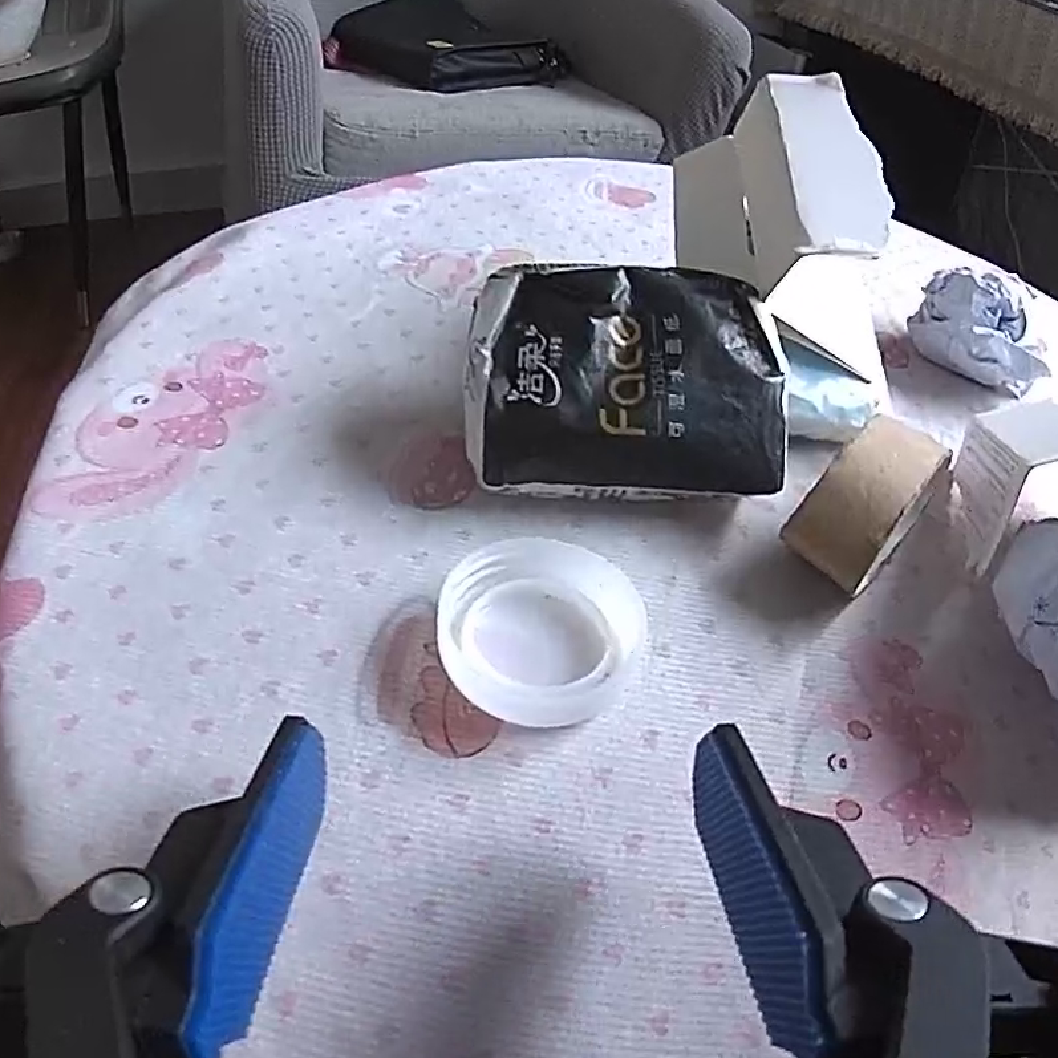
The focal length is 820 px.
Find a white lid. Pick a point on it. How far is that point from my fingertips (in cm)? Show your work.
Where the fingertips would meet: pixel (503, 742), depth ≈ 13.1 cm
White lid: pixel (544, 629), depth ≈ 16.1 cm
Ahead = object depth - fingertip depth = 16.1 - 13.1 = 3.0 cm
Right of the fingertips ≈ 0.8 cm
Down from the fingertips ≈ -1.5 cm
Total distance = √(ahead² + right² + down²) = √(3.0² + 0.8² + (-1.5)²) = 3.4 cm
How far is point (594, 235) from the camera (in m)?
0.315
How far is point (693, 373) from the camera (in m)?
0.182
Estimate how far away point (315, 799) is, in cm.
11.5
